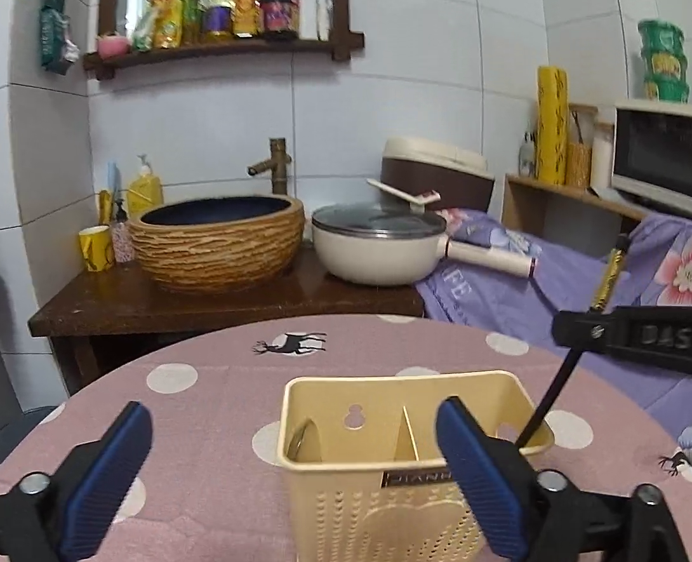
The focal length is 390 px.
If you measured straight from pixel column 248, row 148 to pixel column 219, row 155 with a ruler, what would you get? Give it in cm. 8.4 cm.
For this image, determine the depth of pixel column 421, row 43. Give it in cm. 99.9 cm.
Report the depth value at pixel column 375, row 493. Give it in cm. 17.1 cm.
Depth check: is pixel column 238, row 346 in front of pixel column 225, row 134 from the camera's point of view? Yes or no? Yes.
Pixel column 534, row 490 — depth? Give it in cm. 7.1 cm.
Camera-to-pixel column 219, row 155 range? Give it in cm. 99.7 cm.
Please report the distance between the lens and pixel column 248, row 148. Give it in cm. 100.9 cm.
